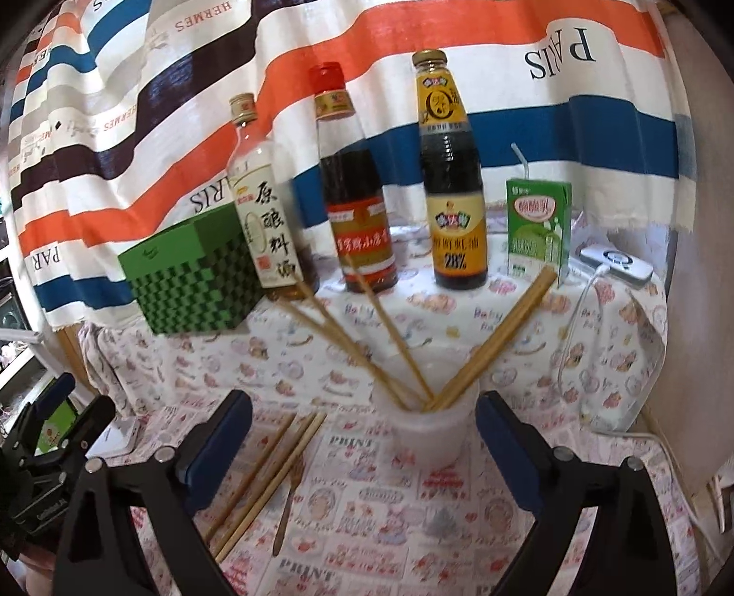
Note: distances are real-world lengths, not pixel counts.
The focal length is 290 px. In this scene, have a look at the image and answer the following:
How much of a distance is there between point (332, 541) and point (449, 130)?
38.7cm

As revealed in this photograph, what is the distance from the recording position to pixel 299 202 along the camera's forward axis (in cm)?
32.0

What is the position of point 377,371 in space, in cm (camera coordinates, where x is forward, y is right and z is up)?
(25.4, 0.9, -6.5)

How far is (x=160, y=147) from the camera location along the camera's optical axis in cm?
27.7

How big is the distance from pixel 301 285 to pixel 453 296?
163mm

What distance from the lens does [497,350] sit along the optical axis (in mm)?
219

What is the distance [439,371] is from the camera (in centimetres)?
28.5

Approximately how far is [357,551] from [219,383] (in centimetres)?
31.8

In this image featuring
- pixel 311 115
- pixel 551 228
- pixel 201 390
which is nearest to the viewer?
pixel 551 228

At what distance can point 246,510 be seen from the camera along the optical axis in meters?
0.231

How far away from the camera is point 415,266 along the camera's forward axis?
14.37 inches

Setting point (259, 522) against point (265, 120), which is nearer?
point (259, 522)

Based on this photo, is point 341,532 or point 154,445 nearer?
point 341,532

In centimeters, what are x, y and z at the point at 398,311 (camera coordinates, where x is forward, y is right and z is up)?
(29.4, 3.2, -1.4)

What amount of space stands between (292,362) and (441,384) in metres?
0.183

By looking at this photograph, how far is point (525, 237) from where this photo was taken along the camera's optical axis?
26.7 centimetres

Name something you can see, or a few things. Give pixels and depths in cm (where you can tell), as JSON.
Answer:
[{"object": "cup", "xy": [426, 419], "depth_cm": 21.0}, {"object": "plain beige wall", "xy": [699, 324]}]

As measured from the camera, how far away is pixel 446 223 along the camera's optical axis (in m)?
0.259
